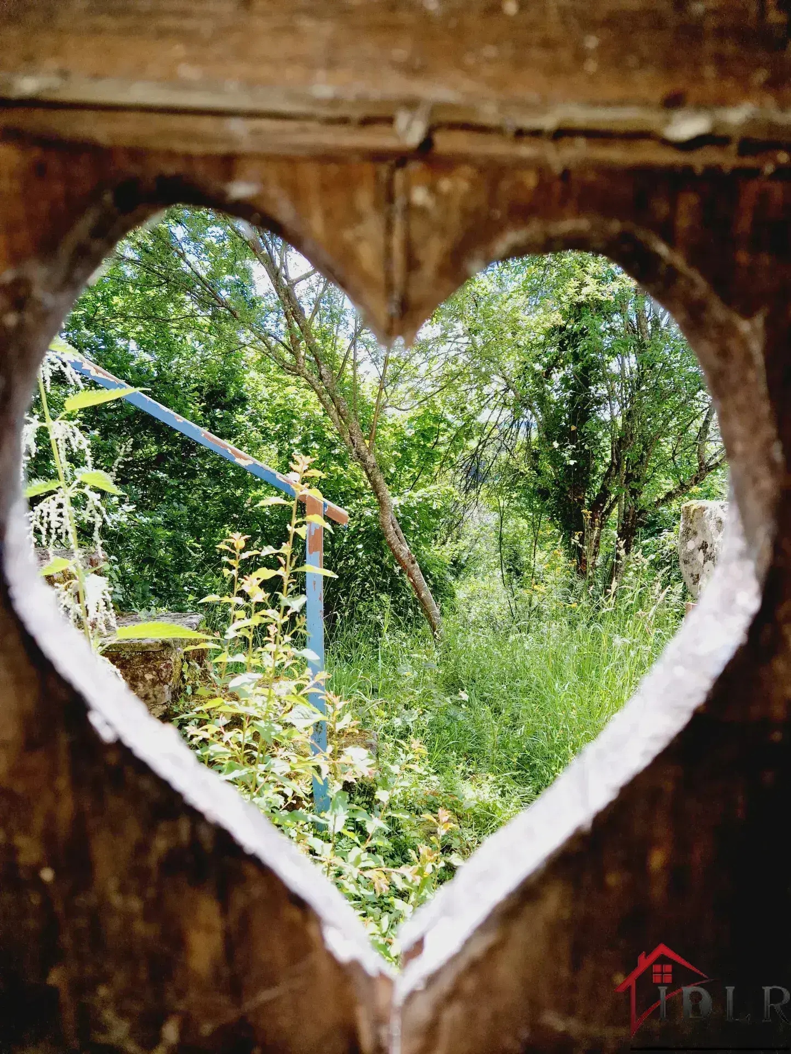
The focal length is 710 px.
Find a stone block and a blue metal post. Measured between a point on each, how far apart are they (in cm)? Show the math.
Stone block: pixel (153, 661), depth ≈ 204.8 cm
Blue metal post: pixel (278, 483), depth ≈ 201.0 cm
Difference across the image ≈ 62.9 cm
Depth difference = 204.8 − 201.0 = 3.8 cm
Total distance = √(difference across the image² + depth difference²) = √(62.9² + 3.8²) = 63.0 cm
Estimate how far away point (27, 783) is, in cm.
53.8
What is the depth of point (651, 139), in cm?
53.2
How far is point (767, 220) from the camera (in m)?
0.536
